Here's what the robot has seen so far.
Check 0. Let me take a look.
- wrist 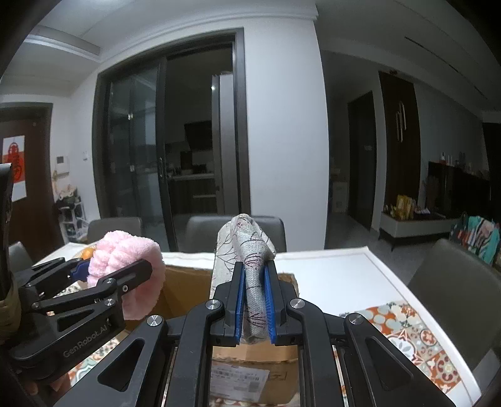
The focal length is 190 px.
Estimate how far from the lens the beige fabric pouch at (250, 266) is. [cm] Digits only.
11.4
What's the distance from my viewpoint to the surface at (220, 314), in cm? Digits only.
7.4
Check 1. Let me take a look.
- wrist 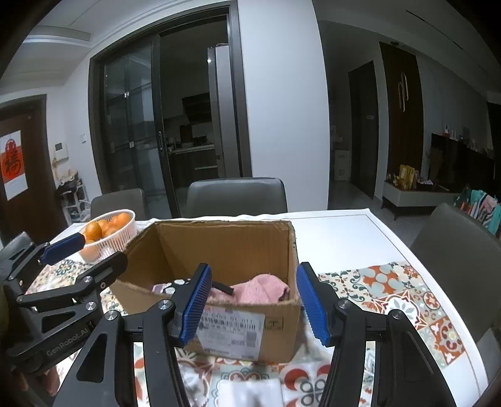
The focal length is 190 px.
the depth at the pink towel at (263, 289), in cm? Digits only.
25.3
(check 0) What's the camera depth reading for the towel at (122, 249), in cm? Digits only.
13.2
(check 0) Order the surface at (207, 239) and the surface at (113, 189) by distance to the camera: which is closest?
surface at (207, 239)
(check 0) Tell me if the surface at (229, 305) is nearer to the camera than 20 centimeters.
Yes.
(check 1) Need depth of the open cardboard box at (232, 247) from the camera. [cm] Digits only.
29.3
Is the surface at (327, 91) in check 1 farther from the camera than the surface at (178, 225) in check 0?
No.
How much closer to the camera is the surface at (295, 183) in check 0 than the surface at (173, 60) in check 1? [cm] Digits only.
81.0
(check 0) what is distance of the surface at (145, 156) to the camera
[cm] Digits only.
144.7
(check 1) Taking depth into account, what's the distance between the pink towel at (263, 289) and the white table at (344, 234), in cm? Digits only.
32.9
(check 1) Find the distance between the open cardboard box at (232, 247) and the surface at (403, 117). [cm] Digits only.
263.2
